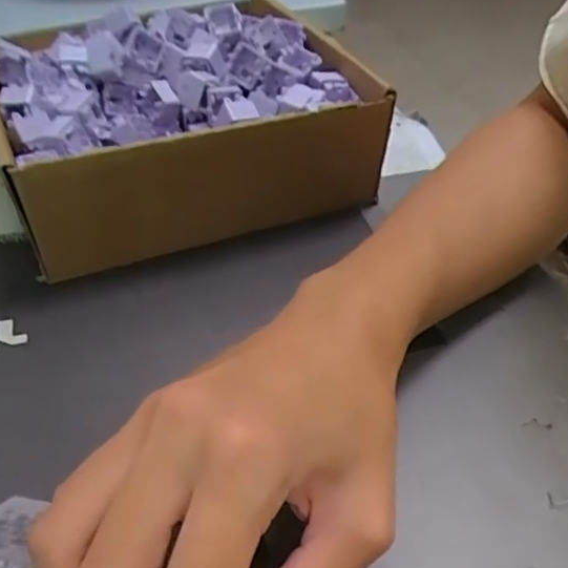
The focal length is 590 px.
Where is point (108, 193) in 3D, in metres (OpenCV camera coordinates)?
(-0.084, -0.043, 0.280)

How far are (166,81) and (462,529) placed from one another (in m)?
0.293

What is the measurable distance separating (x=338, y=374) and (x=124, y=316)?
5.68 inches

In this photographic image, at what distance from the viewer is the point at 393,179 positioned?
38.3 centimetres

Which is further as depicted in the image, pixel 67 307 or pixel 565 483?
pixel 67 307

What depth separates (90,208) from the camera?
28.4 cm

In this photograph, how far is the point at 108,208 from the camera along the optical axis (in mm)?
287

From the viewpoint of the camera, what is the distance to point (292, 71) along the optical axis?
0.347 meters

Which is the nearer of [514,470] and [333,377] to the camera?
[333,377]

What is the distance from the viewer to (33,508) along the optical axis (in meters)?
0.210

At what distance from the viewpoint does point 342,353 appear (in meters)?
0.189

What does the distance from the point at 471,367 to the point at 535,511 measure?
7.1 cm

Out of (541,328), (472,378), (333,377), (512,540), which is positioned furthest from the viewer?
(541,328)

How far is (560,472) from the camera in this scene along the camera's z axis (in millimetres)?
230

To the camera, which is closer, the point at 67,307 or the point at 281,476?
the point at 281,476

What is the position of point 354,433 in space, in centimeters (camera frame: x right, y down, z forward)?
(2.1, 4.4, 17.1)

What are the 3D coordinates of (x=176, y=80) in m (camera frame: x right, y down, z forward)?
(-0.065, -0.123, 0.359)

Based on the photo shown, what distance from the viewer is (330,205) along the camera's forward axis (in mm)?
351

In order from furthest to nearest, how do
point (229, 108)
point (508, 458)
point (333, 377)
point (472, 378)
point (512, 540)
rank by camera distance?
1. point (229, 108)
2. point (472, 378)
3. point (508, 458)
4. point (512, 540)
5. point (333, 377)

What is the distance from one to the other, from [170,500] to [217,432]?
0.022m

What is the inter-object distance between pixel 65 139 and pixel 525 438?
270 millimetres

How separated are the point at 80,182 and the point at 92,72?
4.81 inches

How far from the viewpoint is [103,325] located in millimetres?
283
